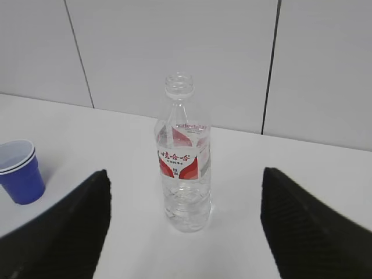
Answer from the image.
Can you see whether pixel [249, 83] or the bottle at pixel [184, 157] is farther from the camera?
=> pixel [249, 83]
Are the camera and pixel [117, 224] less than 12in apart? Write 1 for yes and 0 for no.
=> 0
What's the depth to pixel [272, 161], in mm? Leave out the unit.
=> 514
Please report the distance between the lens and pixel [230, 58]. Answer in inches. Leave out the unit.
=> 19.7
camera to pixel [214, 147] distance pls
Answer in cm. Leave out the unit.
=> 55.5
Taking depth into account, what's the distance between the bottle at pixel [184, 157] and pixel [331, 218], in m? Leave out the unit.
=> 0.239
